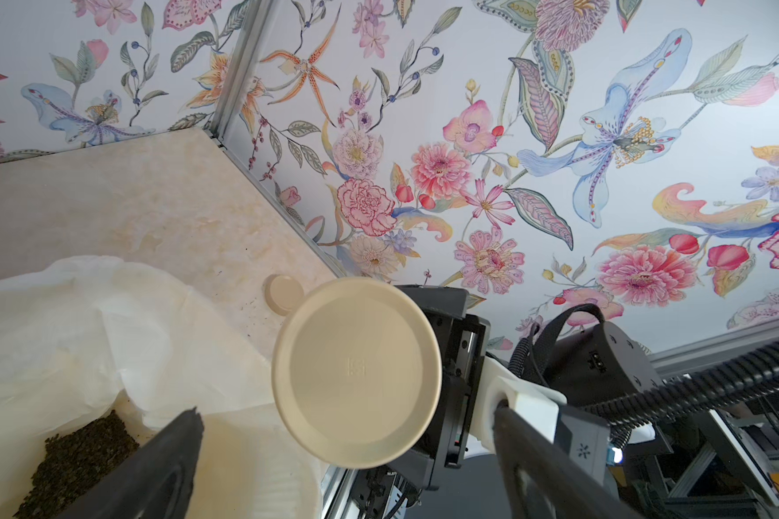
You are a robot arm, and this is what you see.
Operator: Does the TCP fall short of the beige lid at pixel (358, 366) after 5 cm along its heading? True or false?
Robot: False
